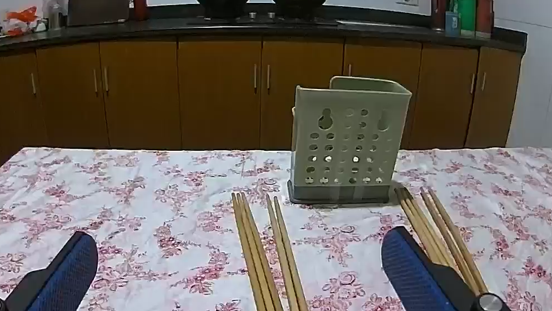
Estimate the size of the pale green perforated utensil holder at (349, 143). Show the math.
True size ≈ 15.4 cm
Opposite edges: (344, 204), (354, 77)
Size in the image = sqrt((354 - 344)^2 + (204 - 77)^2) = 127 px
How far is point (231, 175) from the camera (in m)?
0.466
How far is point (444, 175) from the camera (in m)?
0.459
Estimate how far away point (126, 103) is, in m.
1.549
